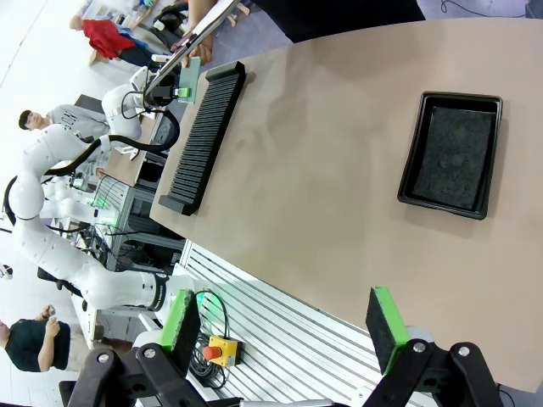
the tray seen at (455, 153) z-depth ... 396mm
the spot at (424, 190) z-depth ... 421mm
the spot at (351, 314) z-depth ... 460mm
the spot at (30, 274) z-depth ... 3351mm
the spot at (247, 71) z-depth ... 868mm
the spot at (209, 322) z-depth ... 927mm
